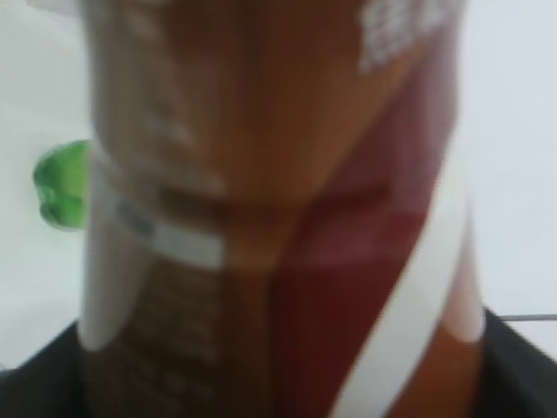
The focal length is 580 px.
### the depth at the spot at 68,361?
9.0 cm

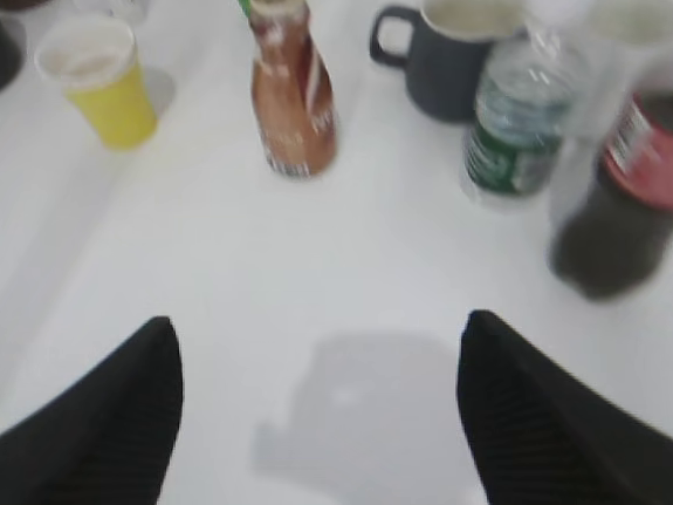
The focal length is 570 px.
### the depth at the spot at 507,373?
9.5 cm

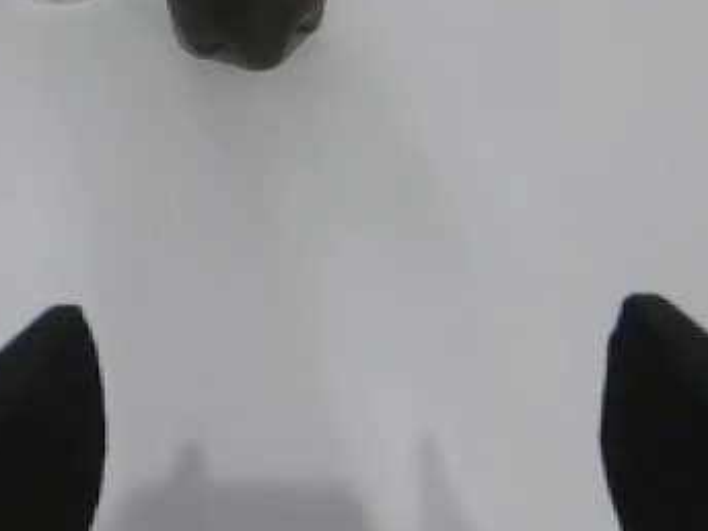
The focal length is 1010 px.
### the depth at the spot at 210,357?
29.2 cm

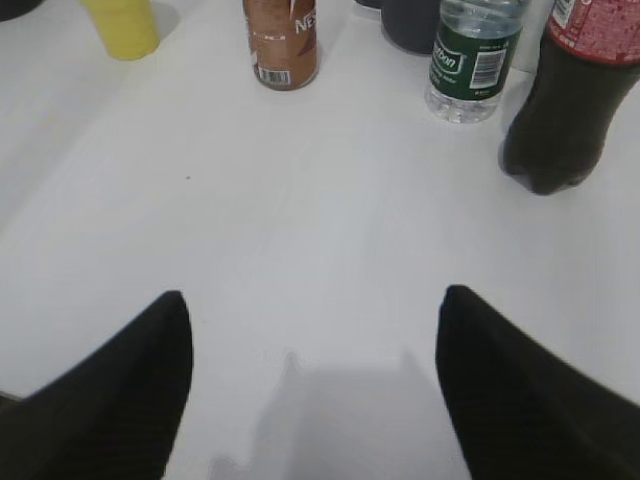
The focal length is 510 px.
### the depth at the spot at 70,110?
42.1 cm

